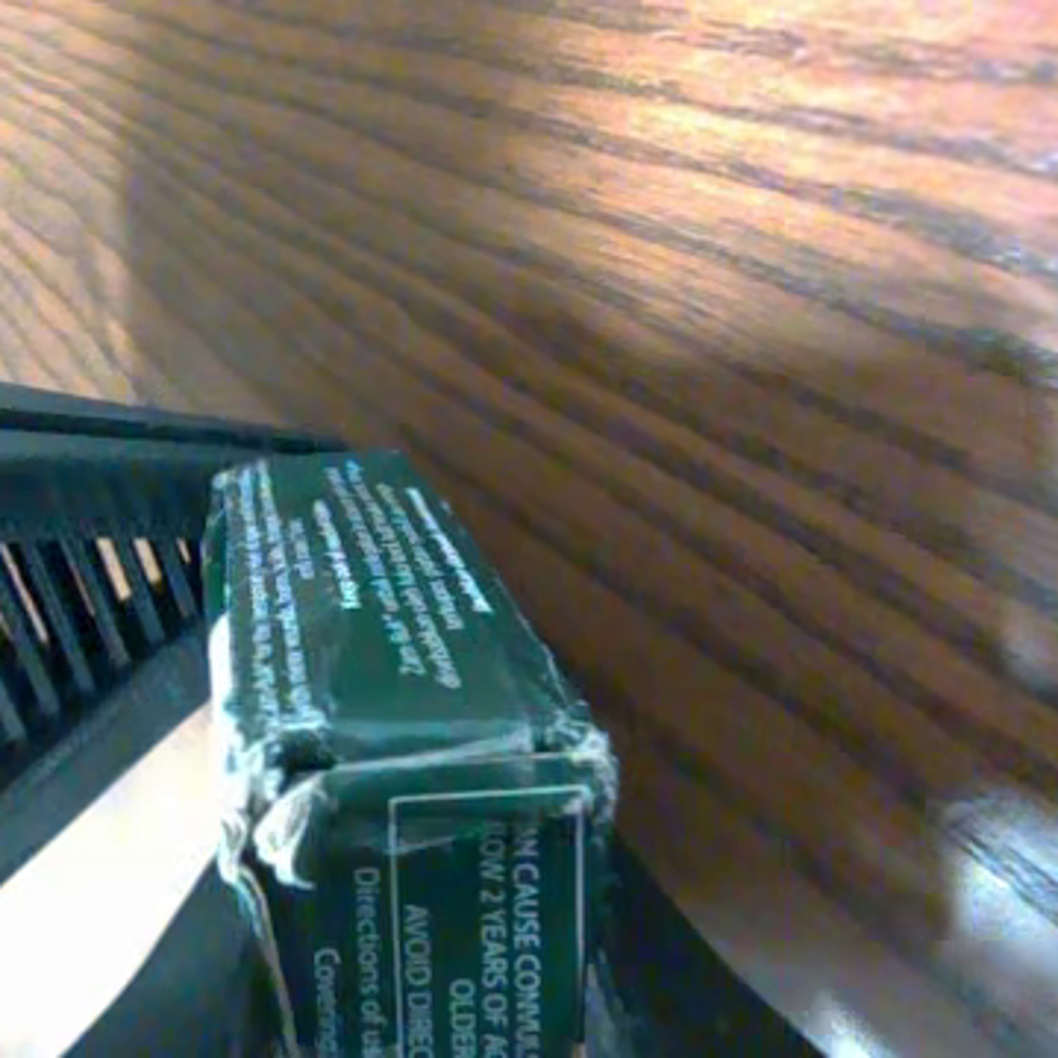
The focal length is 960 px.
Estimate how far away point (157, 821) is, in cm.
21.1
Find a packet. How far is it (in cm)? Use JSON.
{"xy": [395, 739], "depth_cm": 6.7}
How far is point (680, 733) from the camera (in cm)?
9.0
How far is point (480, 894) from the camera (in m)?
0.067
